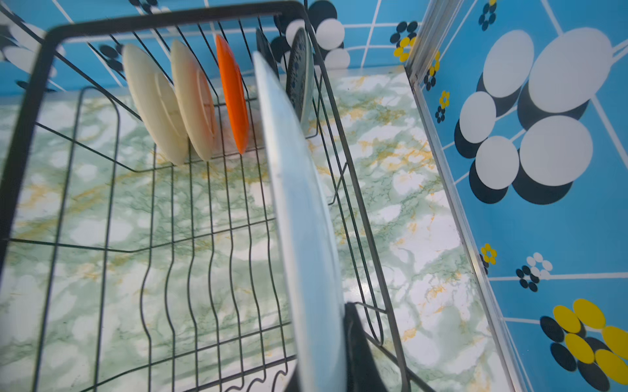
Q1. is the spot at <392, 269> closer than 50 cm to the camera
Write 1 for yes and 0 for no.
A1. 1

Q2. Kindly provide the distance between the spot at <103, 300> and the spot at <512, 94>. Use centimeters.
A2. ~62.2 cm.

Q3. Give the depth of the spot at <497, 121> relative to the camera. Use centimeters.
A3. ~33.6 cm.

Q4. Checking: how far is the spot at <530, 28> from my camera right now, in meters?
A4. ~0.280 m.

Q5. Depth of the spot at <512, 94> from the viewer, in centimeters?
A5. ~31.1 cm.

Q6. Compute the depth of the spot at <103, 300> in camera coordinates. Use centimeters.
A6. ~29.4 cm.

